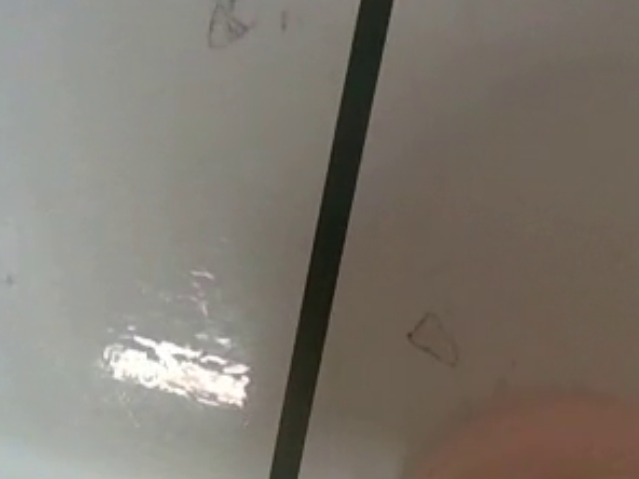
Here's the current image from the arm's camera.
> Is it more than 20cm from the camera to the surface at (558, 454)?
nope
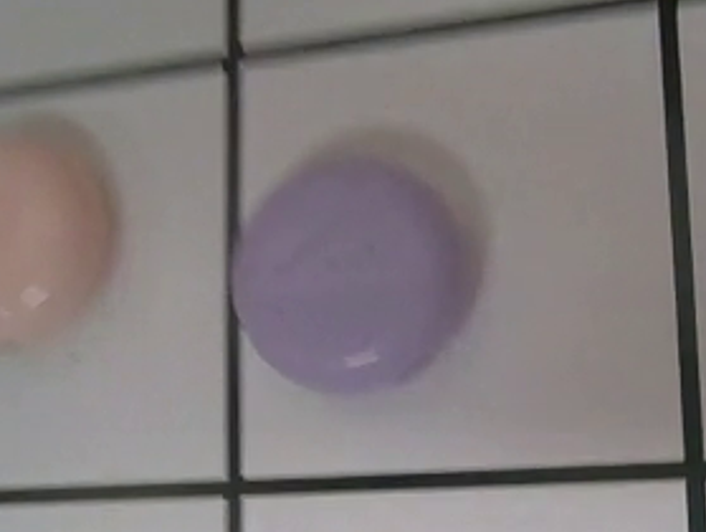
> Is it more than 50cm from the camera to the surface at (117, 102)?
nope
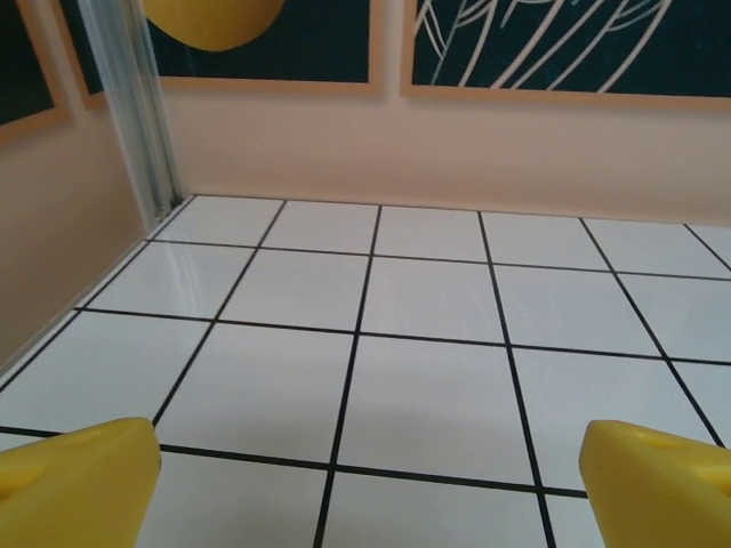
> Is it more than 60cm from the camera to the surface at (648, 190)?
nope
